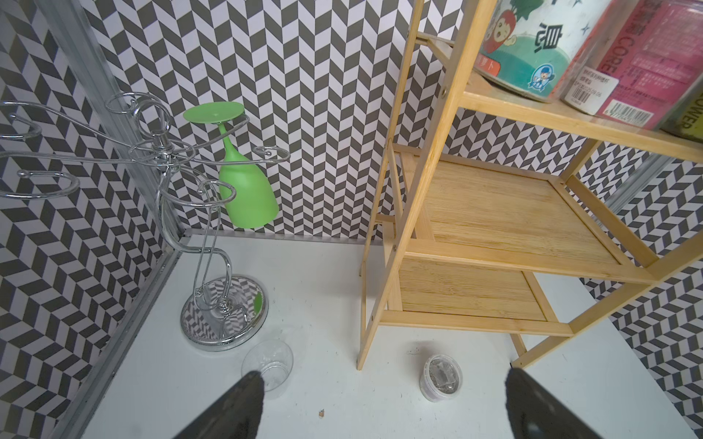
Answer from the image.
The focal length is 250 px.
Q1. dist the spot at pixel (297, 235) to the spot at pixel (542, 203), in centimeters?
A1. Roughly 55.0 cm in a straight line.

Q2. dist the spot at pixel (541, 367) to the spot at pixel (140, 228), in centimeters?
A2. Roughly 91.0 cm in a straight line.

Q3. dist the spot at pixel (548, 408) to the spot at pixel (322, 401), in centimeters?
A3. Roughly 44.1 cm in a straight line.

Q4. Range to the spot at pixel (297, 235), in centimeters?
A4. 67.1 cm.

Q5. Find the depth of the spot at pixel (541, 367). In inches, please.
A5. I'd estimate 21.5 in.

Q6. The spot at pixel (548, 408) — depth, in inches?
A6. Around 2.7 in.

